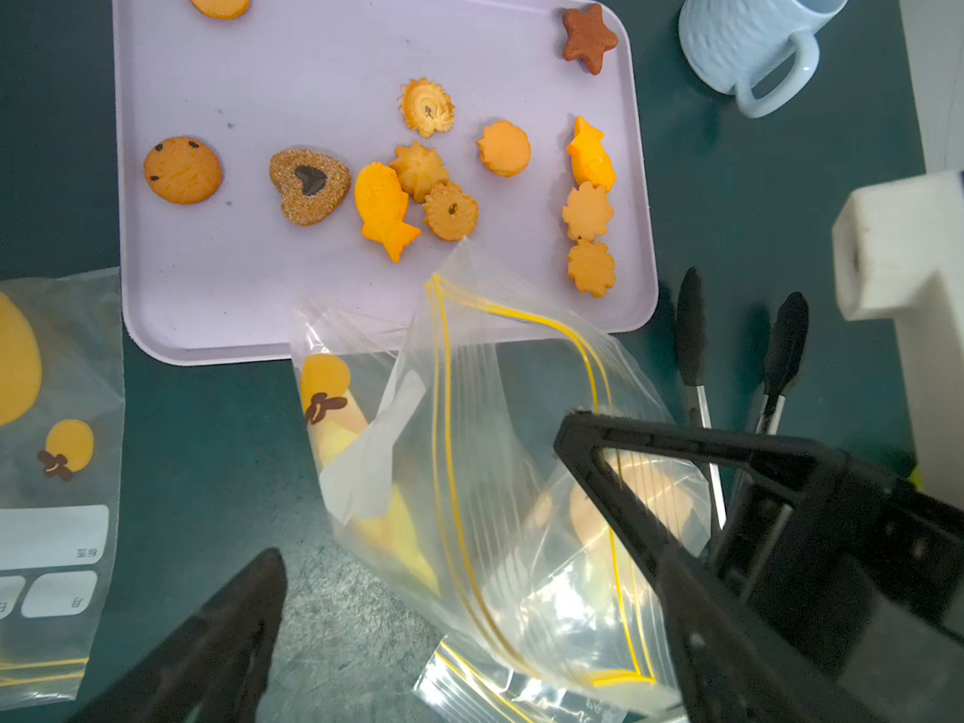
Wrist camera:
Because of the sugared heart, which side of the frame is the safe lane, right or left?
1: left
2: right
2

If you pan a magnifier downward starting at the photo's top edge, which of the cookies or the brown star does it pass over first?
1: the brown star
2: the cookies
1

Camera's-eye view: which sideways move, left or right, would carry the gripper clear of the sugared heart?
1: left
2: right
2

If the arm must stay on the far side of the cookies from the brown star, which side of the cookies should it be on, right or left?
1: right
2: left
2

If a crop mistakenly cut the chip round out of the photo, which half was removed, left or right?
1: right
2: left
2

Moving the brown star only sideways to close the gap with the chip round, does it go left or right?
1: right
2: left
2

